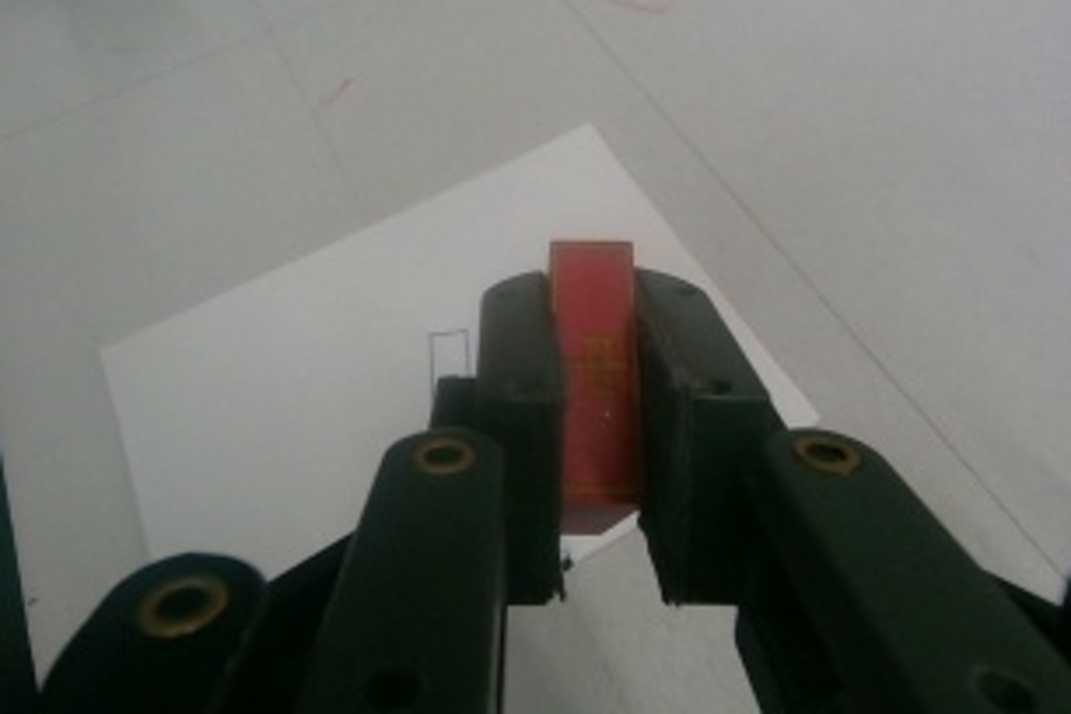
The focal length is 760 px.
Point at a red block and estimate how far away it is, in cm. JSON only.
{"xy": [589, 267], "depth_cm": 10.7}
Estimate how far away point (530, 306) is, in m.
0.100
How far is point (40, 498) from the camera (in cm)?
18.1
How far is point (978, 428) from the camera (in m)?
0.171
